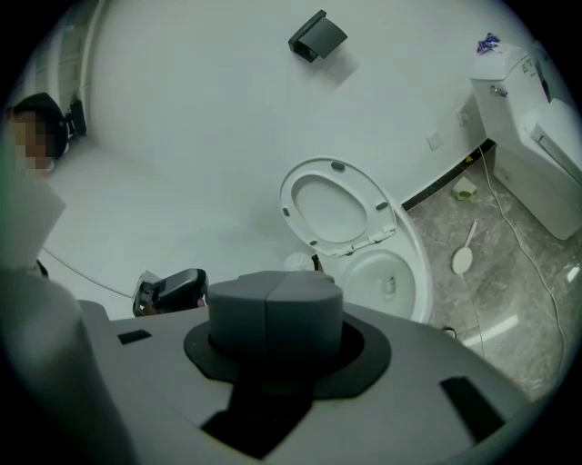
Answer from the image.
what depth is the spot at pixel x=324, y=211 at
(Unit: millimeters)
approx. 521 mm

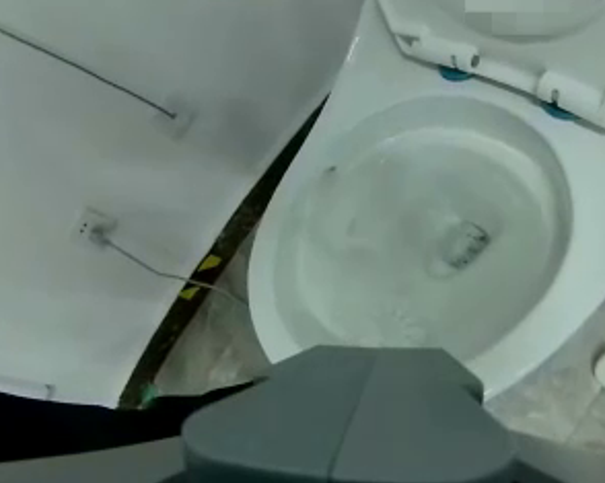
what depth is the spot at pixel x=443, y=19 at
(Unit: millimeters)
approx. 290 mm

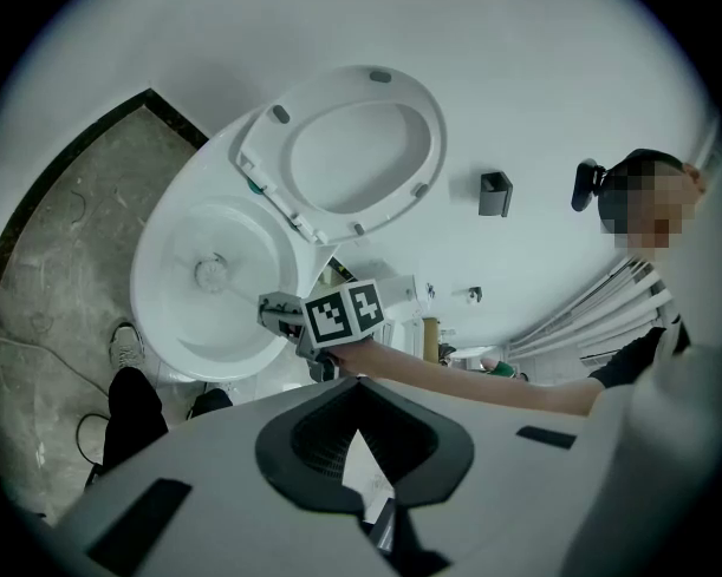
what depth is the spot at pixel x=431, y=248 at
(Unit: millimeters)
approx. 1075 mm

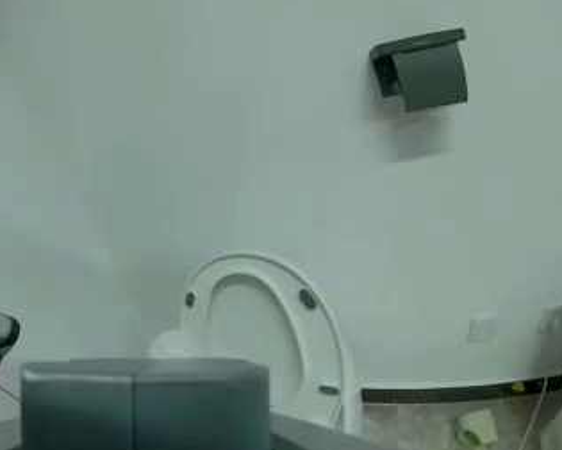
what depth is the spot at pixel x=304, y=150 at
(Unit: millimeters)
approx. 704 mm

